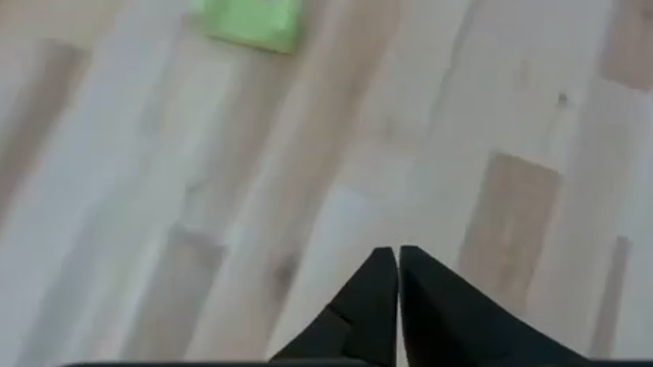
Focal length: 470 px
### Does the surface at (184, 334) appear deeper in the image than the surface at (190, 15)?
a: Yes b: No
b: No

### Estimate depth: the surface at (309, 98).
a: 306mm b: 1235mm c: 615mm
a: 306mm

### Which is further off, the surface at (515, 342) or the surface at (456, 190)?
a: the surface at (456, 190) b: the surface at (515, 342)
a: the surface at (456, 190)

### Does the gap between the lens and the surface at (426, 210) exceed 100mm?
a: No b: Yes
b: Yes

### Are the camera and the surface at (556, 64) separated by more than 500mm?
a: No b: Yes
a: No

